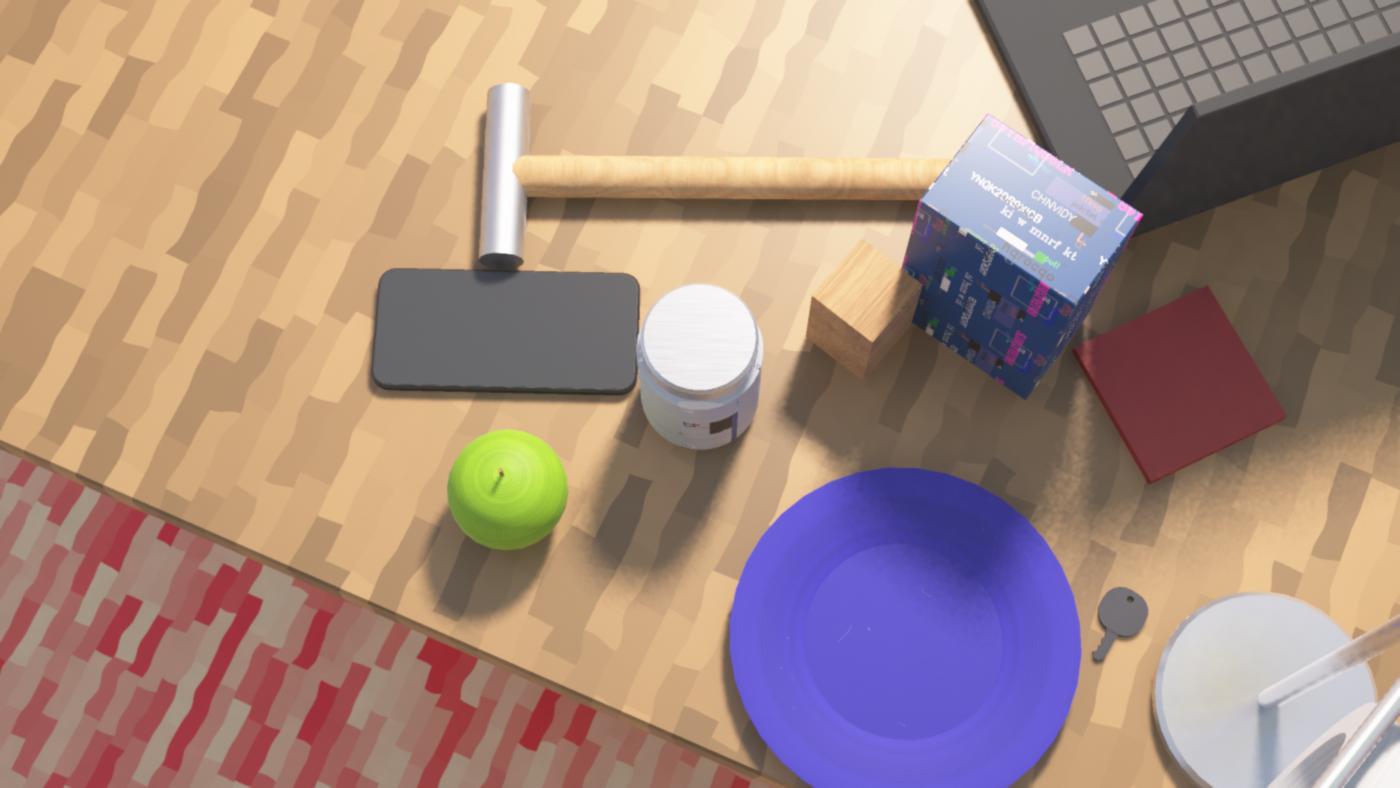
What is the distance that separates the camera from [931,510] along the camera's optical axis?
1.06m

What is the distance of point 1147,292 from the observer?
1.12 metres

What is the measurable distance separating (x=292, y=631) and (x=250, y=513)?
913 millimetres

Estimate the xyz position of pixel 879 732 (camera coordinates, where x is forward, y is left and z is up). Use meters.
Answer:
(1.033, -0.099, -0.187)

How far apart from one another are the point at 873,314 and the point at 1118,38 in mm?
264

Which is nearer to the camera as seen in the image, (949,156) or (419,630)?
(419,630)

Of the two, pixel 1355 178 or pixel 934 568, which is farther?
pixel 1355 178

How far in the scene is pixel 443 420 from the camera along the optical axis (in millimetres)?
1093

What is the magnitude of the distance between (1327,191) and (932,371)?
27.0 centimetres

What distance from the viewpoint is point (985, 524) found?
1.06m

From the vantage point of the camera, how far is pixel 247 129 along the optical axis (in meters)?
1.15

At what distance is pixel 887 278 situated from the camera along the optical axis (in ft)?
3.44

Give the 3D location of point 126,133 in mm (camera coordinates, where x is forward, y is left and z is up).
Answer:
(1151, 353, 160)

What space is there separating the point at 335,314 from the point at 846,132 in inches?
12.95

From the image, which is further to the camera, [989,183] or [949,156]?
[949,156]

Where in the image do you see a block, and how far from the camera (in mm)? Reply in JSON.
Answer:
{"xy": [862, 309], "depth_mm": 1042}

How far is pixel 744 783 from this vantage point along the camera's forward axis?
190.6cm

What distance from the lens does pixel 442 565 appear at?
1.07 metres

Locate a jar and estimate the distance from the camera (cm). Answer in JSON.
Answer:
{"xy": [699, 365], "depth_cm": 99.5}
